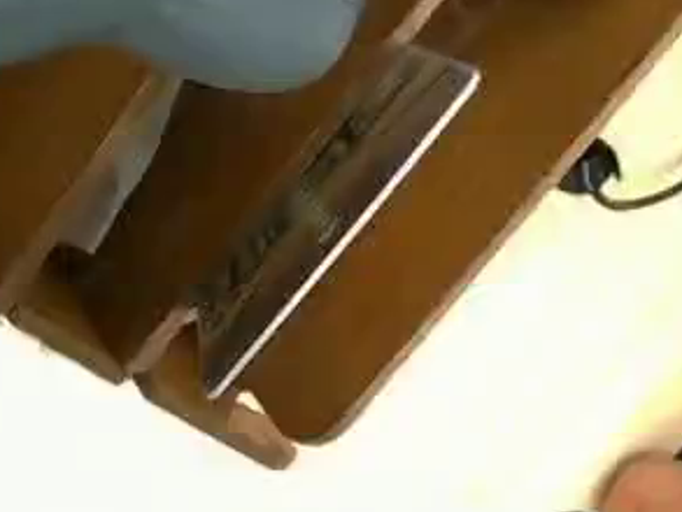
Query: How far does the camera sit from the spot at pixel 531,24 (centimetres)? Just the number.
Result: 18.1
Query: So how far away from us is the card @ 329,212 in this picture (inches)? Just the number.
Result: 5.5
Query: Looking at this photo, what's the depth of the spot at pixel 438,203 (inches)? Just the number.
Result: 7.0
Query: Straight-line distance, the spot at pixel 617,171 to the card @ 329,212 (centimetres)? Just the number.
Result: 25.1
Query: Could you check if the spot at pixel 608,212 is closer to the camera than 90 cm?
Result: yes
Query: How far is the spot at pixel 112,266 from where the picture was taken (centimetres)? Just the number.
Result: 17.7
